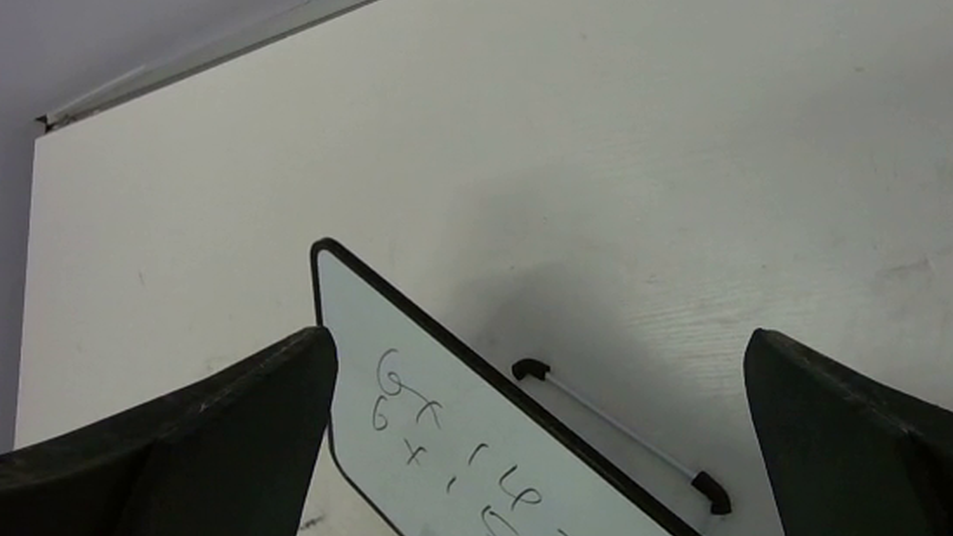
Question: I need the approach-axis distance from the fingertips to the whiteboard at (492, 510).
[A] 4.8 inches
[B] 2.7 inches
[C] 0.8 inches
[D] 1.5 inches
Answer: D

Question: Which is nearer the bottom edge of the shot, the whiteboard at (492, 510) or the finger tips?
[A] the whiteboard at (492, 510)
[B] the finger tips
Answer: A

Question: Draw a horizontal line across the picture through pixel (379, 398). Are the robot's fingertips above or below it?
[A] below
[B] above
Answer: B

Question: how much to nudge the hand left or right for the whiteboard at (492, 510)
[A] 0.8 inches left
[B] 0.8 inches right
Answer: A

